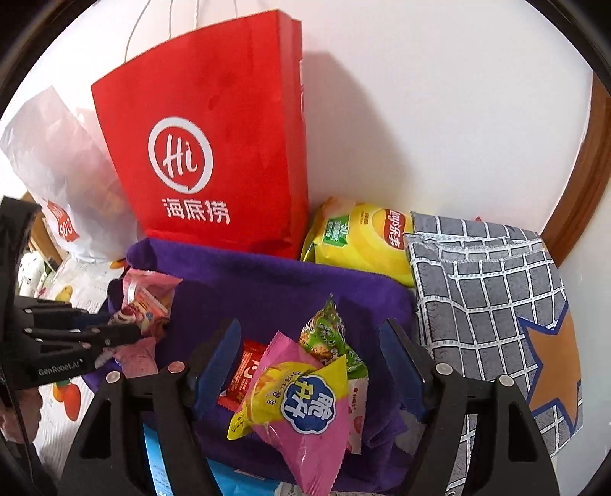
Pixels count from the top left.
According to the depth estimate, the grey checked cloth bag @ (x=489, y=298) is 21.6 cm from the camera.
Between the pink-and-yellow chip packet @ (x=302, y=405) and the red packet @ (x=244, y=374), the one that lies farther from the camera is the red packet.
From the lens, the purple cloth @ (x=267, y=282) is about 26.4 cm away.
